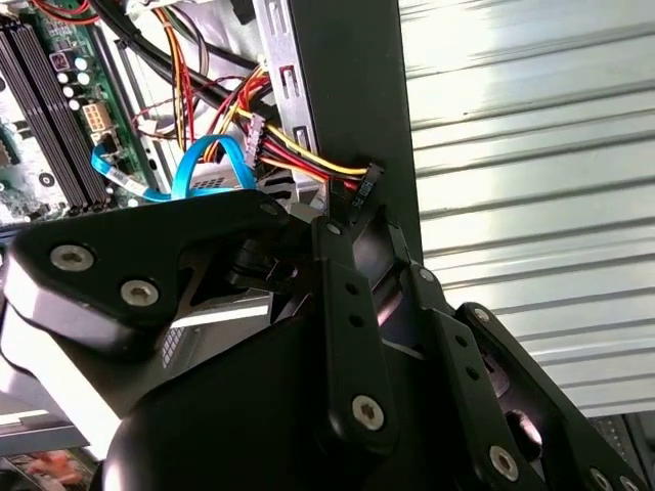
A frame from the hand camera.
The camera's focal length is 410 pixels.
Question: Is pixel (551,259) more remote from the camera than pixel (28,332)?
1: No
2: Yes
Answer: 2

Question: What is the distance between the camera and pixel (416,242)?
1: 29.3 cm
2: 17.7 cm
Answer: 2

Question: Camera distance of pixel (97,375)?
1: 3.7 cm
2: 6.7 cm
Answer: 2

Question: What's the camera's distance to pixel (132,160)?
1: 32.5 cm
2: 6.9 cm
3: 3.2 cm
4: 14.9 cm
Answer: 1

